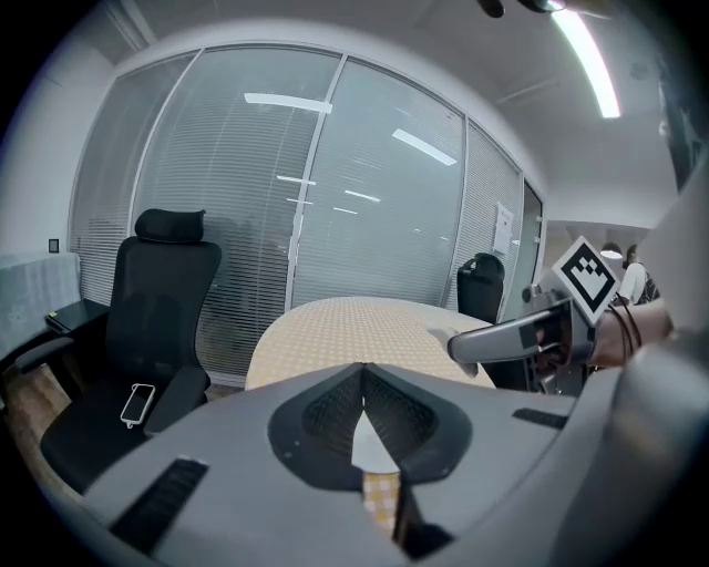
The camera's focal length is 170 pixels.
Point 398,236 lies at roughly 975 mm from the camera.
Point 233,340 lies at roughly 818 mm from the camera.
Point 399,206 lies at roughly 935 mm from the camera.
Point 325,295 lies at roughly 922 mm from the camera.
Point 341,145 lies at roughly 767 mm from the camera.
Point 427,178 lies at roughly 948 mm from the camera.
